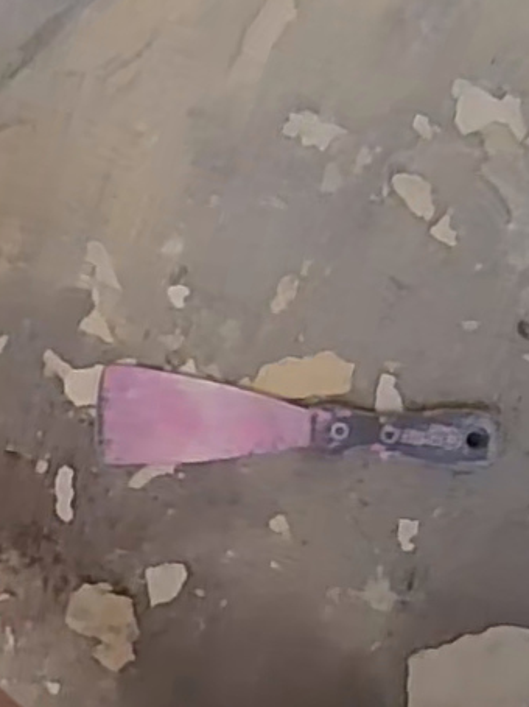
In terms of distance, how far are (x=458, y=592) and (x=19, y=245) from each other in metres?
0.285

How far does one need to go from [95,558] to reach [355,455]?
142 millimetres

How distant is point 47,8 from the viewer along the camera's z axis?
46.5cm

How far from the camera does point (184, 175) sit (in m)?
0.520

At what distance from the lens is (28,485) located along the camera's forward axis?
0.499m

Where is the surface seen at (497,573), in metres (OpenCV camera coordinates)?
(0.123, 0.117, 0.521)

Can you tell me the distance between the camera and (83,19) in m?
0.509

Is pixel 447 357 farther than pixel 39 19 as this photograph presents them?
Yes

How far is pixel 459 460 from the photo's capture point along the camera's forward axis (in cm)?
51.2

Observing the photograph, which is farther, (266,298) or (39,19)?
(266,298)

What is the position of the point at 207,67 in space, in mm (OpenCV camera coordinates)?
(-29, -144, 522)

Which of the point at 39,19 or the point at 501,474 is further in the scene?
the point at 501,474

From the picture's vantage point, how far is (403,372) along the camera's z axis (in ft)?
1.713

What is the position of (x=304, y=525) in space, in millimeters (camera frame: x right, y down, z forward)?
(20, 89, 512)

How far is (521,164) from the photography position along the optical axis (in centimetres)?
53.5

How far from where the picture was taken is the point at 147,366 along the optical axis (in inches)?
19.96

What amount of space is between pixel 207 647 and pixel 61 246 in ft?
0.703

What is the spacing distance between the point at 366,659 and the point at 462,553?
7.5cm

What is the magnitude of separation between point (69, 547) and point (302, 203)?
211 mm

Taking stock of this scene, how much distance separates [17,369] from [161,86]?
0.160 metres

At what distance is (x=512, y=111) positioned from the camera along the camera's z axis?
0.537 metres
